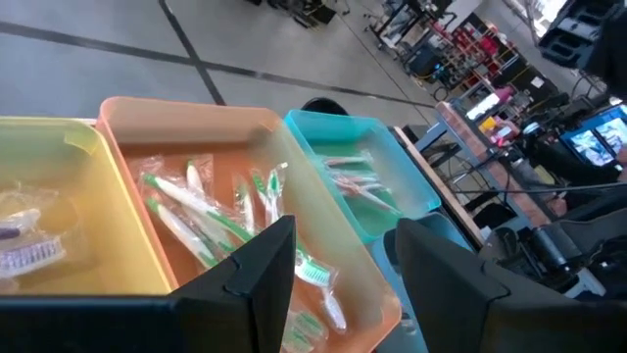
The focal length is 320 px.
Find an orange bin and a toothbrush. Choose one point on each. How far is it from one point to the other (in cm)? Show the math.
Orange bin: at (149, 127), depth: about 27.1 cm
Toothbrush: at (24, 259), depth: about 18.3 cm
Offset in the image plane: about 9.5 cm
Depth offset = 27.1 - 18.3 = 8.8 cm
Total distance = sqrt(offset in the image plane^2 + depth offset^2) = sqrt(9.5^2 + 8.8^2) = 12.9 cm
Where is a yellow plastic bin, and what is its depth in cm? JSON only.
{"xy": [55, 153], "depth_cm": 20.6}
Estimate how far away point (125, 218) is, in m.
0.193
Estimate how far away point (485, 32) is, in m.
5.074
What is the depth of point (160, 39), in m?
1.904
